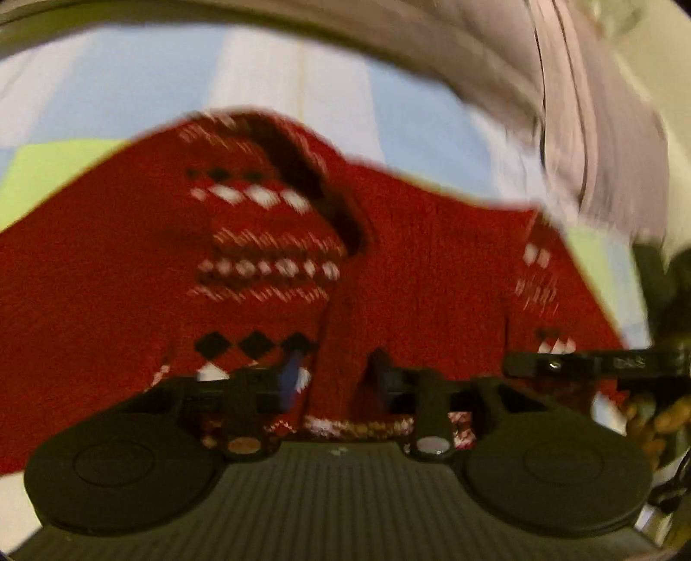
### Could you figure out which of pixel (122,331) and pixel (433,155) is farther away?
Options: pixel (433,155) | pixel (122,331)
pixel (433,155)

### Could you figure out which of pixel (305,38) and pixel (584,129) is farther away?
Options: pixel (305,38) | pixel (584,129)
pixel (584,129)

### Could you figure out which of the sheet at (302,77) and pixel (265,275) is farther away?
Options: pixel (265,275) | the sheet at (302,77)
the sheet at (302,77)

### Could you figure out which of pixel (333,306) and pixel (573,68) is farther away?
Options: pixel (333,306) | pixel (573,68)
pixel (573,68)

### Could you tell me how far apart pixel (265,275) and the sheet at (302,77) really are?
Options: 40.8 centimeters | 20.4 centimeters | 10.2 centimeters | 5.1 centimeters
20.4 centimeters

